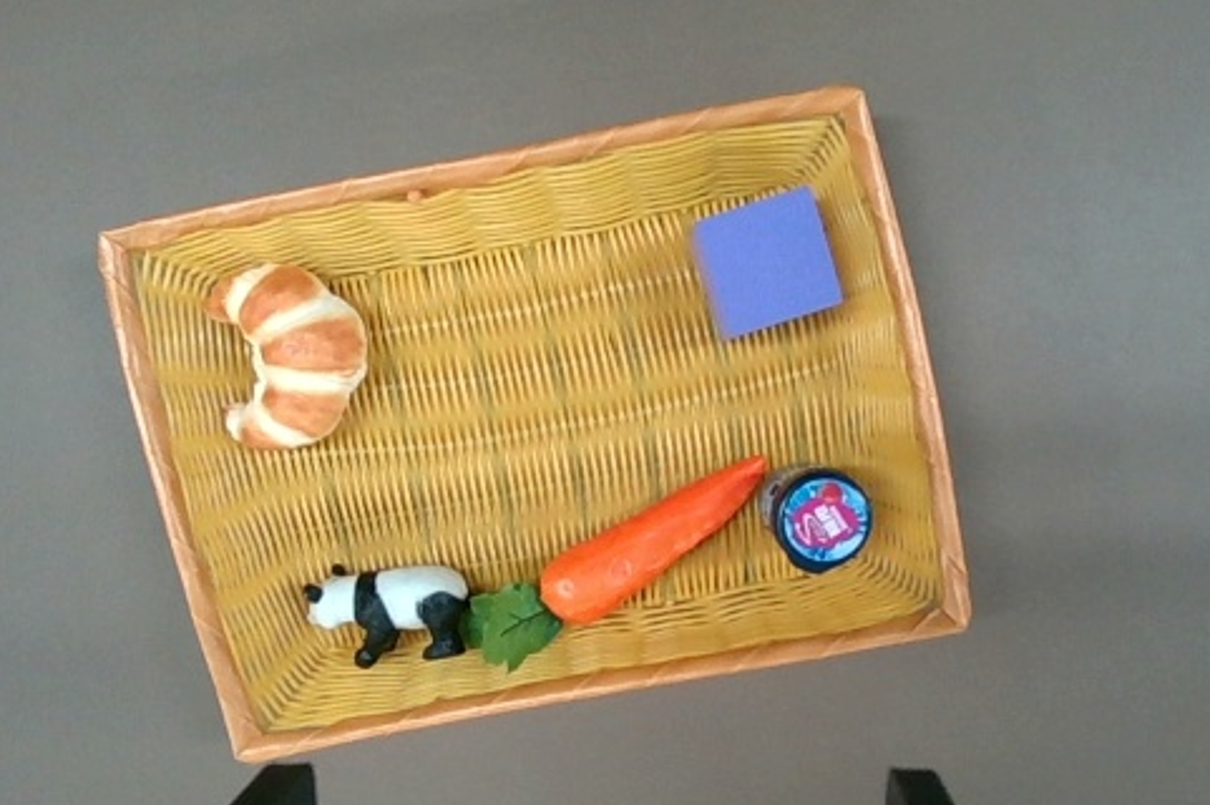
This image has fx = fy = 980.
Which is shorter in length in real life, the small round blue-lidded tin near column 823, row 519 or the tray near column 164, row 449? the small round blue-lidded tin
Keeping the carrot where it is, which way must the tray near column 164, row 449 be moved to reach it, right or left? right
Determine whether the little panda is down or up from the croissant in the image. down
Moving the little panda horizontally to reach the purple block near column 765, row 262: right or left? right
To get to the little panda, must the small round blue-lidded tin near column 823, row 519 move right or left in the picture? left
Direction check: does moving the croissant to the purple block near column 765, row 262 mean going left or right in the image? right
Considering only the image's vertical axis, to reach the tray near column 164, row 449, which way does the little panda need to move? up
